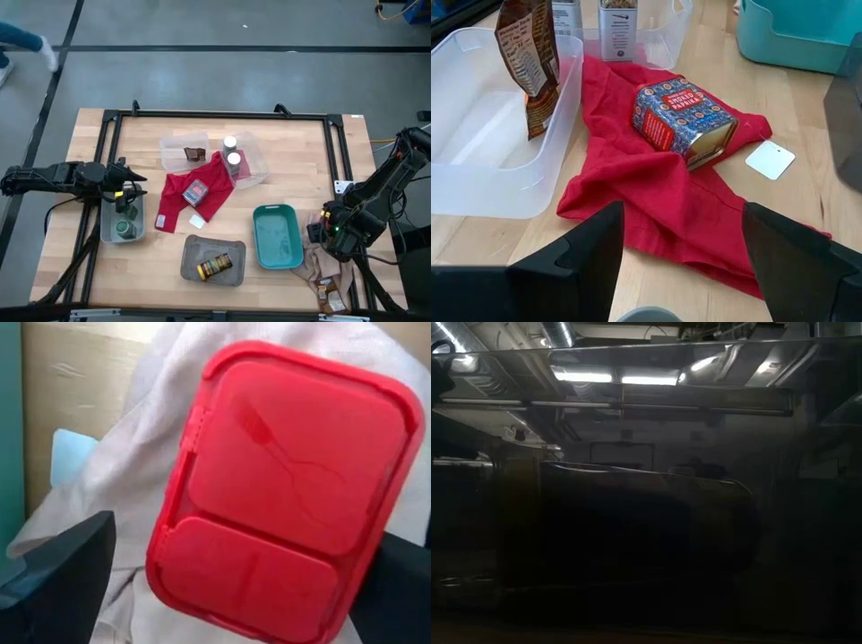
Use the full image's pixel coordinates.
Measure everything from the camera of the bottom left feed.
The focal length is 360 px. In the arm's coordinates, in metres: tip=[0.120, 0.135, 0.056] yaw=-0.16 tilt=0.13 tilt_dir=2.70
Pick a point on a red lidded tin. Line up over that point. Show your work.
Red lidded tin: at (284, 492)
Where the gripper would land: (226, 526)
Gap right in the picture ≈ 0.013 m
Gap up in the picture ≈ 0.021 m
Picture right, in the arm's axes = (cos(yaw), sin(yaw)) = (cos(-0.16), sin(-0.16)) = (0.987, -0.159)
Picture up, in the arm's axes = (-sin(yaw), cos(yaw)) = (0.159, 0.987)
Move = gap right · picture right + gap up · picture up = 0.013 · (0.987, -0.159) + 0.021 · (0.159, 0.987) = (0.016, 0.019) m
Target = tip + move = (0.120, 0.135) + (0.016, 0.019) = (0.136, 0.154) m
Length of the move = √(0.016² + 0.019²) = 0.025 m
Lined up to begin with (within 0.02 m)? 0.025 ≥ 0.02, so no
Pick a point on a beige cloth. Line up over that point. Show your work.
Beige cloth: at (169, 399)
Where the gripper would land: (226, 526)
Gap right in the picture ≈ -0.027 m
Gap up in the picture ≈ 0.031 m
Picture right, in the arm's axes = (cos(yaw), sin(yaw)) = (cos(-0.16), sin(-0.16)) = (0.987, -0.159)
Picture up, in the arm's axes = (-sin(yaw), cos(yaw)) = (0.159, 0.987)
Move = gap right · picture right + gap up · picture up = -0.027 · (0.987, -0.159) + 0.031 · (0.159, 0.987) = (-0.022, 0.035) m
Target = tip + move = (0.120, 0.135) + (-0.022, 0.035) = (0.098, 0.170) m
Length of the move = √((-0.022)² + 0.035²) = 0.041 m
Lined up to begin with (within 0.02 m)? 0.041 ≥ 0.02, so no
